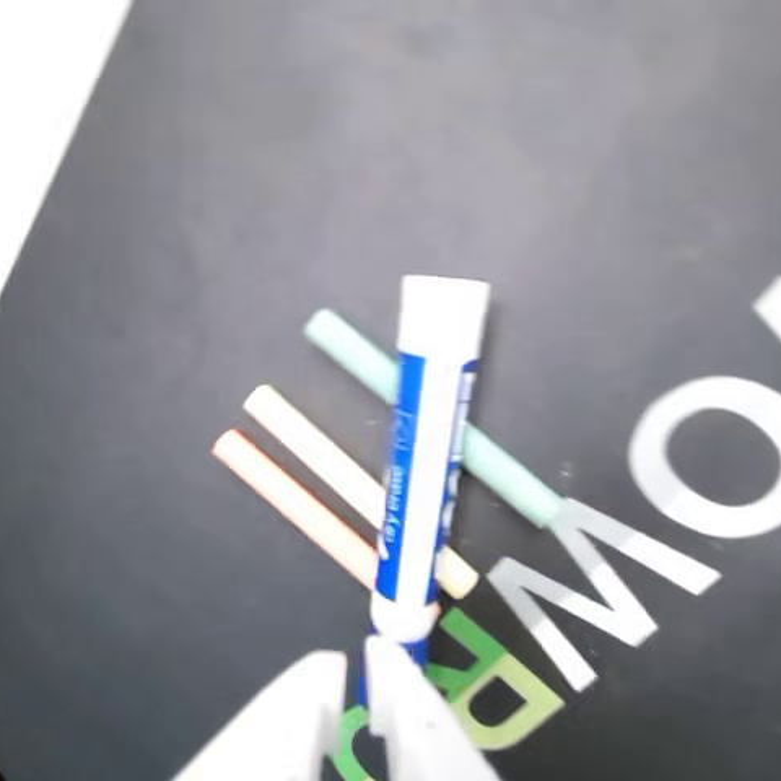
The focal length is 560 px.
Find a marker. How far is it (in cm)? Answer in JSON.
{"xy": [440, 309], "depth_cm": 12.4}
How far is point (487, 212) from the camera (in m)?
0.142
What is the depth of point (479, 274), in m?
0.146
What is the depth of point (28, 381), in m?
0.194
